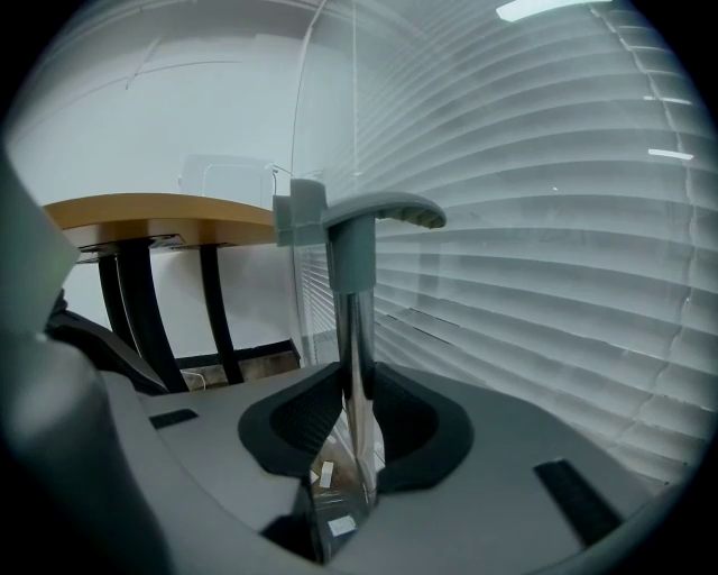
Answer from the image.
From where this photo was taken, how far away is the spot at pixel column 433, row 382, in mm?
68 mm
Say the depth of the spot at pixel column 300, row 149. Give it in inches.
22.0 in
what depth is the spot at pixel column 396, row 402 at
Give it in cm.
7.1 cm
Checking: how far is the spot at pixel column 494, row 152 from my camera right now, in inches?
3.4 in
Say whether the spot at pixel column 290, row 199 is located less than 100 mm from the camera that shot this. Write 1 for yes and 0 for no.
1
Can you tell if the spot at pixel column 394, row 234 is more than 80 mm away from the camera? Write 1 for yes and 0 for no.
1
